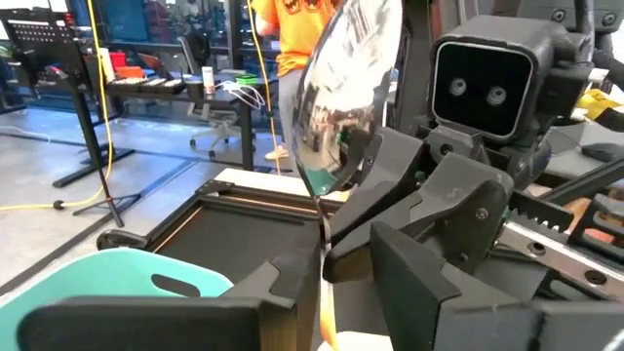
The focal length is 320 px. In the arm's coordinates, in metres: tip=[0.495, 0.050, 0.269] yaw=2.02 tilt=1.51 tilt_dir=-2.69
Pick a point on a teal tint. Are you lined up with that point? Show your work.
Teal tint: pixel (111, 273)
Where the gripper would land if it went straight down: (341, 253)
Offset right in the image ≈ -0.214 m
Offset up in the image ≈ 0.164 m, after correcting for the viewing angle (in raw pixels, the point is below the landing spot)
Image right, in the arm's axes = (cos(yaw), sin(yaw)) = (cos(2.02), sin(2.02)) = (-0.434, 0.901)
Image up, in the arm's axes = (-sin(yaw), cos(yaw)) = (-0.901, -0.434)
Move = offset right × image right + offset up × image up = -0.214 × (-0.434, 0.901) + 0.164 × (-0.901, -0.434) = (-0.055, -0.264) m
Goal = tip + move = (0.495, 0.050) + (-0.055, -0.264) = (0.440, -0.214) m
Length of the move = √((-0.055)² + (-0.264)²) = 0.270 m
Lined up (within 0.02 m)? 0.270 ≥ 0.02, so no
